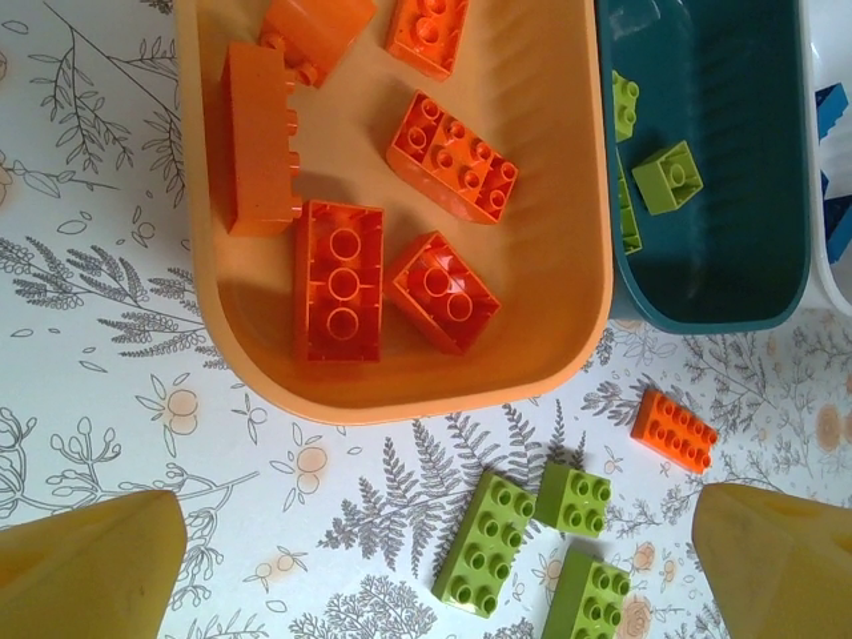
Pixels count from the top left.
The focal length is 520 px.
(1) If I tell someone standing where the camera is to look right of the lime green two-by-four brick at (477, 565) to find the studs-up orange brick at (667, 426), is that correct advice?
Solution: yes
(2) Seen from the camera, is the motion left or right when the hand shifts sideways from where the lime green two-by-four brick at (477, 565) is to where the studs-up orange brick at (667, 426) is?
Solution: right
